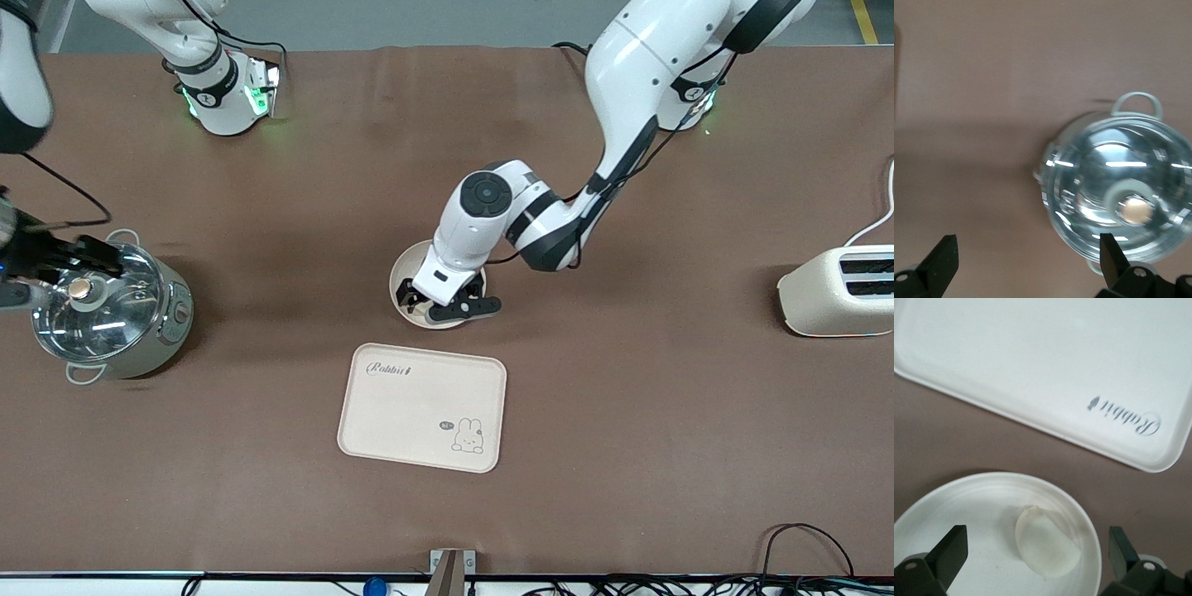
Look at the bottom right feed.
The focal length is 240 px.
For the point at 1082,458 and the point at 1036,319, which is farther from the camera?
the point at 1082,458

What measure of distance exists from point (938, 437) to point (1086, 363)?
0.156m

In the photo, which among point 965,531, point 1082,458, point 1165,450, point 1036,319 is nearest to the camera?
point 965,531

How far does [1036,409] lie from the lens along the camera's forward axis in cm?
23.1

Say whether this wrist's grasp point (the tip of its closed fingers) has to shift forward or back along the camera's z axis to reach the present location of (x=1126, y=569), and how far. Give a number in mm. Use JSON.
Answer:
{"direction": "back", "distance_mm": 53}

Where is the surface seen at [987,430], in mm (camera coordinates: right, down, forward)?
(-50, -15, 224)

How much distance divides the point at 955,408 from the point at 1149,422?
0.656 ft

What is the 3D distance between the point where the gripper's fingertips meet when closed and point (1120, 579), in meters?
0.063

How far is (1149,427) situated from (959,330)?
213 millimetres

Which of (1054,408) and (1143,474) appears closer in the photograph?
(1054,408)

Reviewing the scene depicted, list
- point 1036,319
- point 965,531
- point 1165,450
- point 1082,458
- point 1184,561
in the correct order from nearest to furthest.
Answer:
point 965,531 < point 1036,319 < point 1082,458 < point 1165,450 < point 1184,561

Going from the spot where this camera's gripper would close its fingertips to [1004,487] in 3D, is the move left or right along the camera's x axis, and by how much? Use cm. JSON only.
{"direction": "left", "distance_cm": 3.1}

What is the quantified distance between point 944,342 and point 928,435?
0.081 metres

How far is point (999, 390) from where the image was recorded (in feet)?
0.722

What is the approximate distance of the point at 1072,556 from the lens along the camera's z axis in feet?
0.629

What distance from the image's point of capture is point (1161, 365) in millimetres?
258

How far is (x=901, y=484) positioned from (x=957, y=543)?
109mm

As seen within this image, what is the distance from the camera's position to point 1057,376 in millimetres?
232

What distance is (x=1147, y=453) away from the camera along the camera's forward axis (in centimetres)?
26.6

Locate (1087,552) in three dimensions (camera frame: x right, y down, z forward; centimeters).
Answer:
(4.3, 10.2, 22.9)

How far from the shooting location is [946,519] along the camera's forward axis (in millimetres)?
211

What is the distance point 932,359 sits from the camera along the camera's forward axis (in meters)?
0.205

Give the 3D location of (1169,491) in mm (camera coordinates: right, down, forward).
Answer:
(150, 53, 277)

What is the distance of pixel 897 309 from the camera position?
194 millimetres

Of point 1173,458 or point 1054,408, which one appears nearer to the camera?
point 1054,408

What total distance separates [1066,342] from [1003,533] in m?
0.190

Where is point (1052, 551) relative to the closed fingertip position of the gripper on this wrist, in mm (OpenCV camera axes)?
(11, 19, 27)
